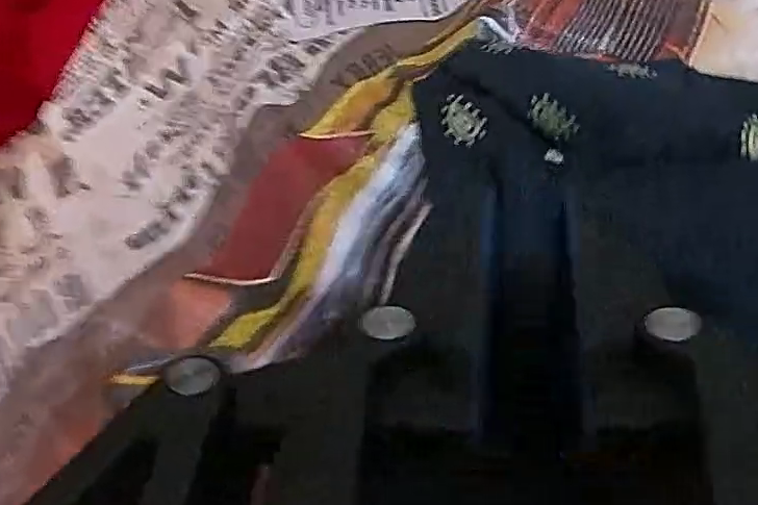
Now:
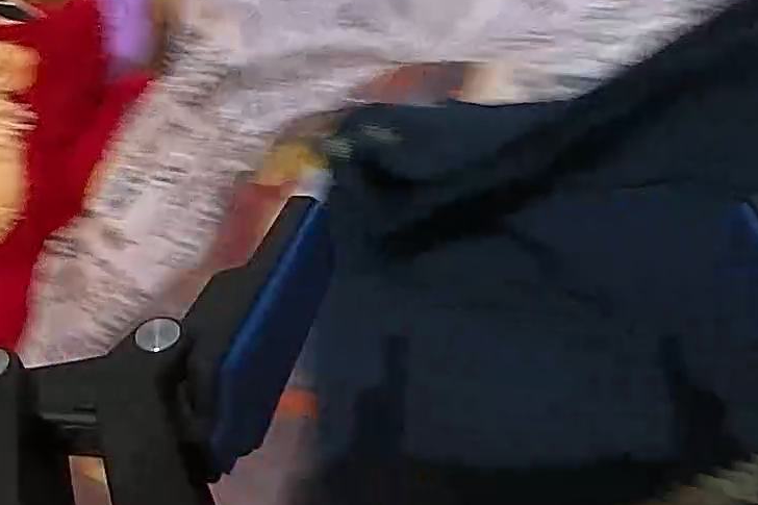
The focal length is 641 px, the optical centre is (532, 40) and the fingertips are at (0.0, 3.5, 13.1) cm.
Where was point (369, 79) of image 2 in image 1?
out of view
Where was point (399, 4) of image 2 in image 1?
out of view
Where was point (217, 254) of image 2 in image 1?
[210, 244]
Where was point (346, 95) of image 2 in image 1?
[463, 3]
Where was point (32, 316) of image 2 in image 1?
out of view
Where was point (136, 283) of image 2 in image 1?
[76, 264]
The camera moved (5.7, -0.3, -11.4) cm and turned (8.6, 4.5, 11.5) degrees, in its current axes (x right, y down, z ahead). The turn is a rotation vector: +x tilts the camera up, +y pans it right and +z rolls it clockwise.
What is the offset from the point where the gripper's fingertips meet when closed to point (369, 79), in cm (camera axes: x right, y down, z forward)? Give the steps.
In image 1: out of view, so can't triangulate
Estimated depth ≈ 31.0 cm
Right of the camera ≈ -8.1 cm
Down from the camera ≈ 2.0 cm
From the fingertips = (right, down, depth) − fingertips = (-8.1, 2.0, 31.0) − (0.0, 3.5, 13.1) = (-8.1, -1.5, 17.9) cm
Between the fingers? no
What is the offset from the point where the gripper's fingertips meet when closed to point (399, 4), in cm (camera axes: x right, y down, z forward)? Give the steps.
In image 1: out of view, so can't triangulate
Estimated depth ≈ 35.5 cm
Right of the camera = (x − centre x) × depth / focal length = (399 − 532) × 35.5 / 641 = -7.4 cm
Down from the camera = (y − centre y) × depth / focal length = (4 − 40) × 35.5 / 641 = -2.0 cm
From the fingertips = (right, down, depth) − fingertips = (-7.4, -2.0, 35.5) − (0.0, 3.5, 13.1) = (-7.4, -5.5, 22.4) cm
Between the fingers? no
